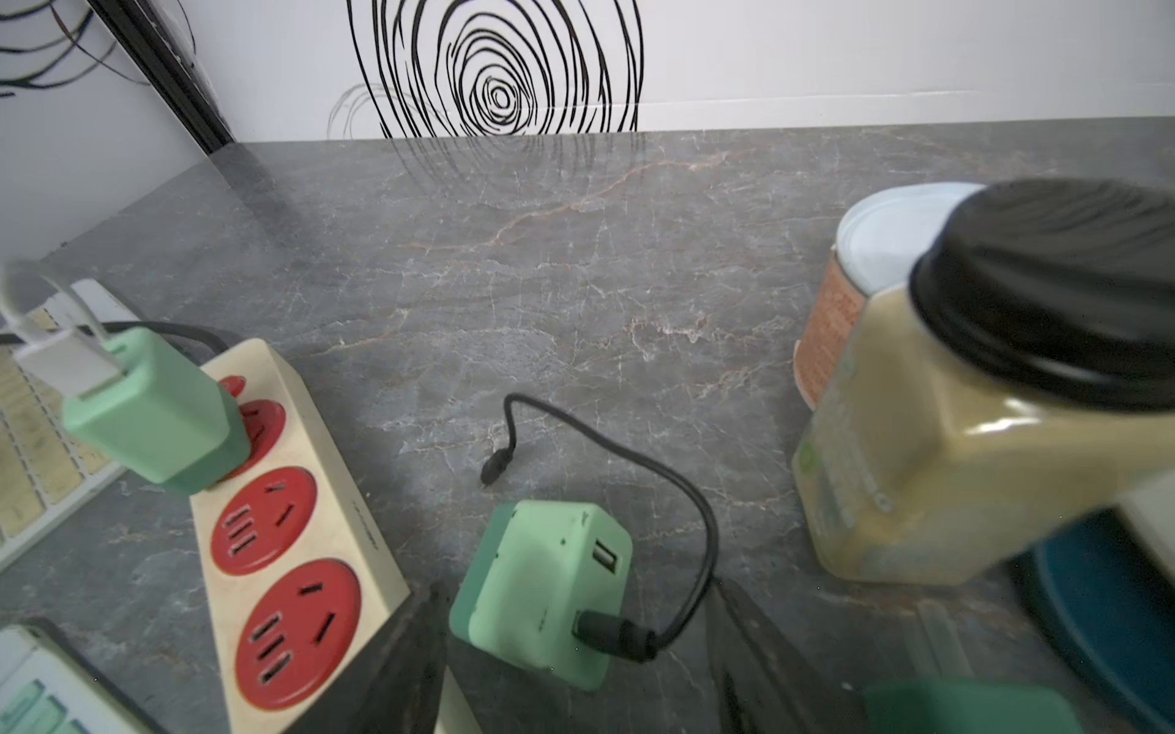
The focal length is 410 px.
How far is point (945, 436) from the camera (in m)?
0.077
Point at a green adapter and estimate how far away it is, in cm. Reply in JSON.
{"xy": [548, 569], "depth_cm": 11.3}
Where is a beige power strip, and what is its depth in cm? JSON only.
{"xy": [299, 605], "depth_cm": 12.6}
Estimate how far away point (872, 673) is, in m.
0.119
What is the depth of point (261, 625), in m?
0.124
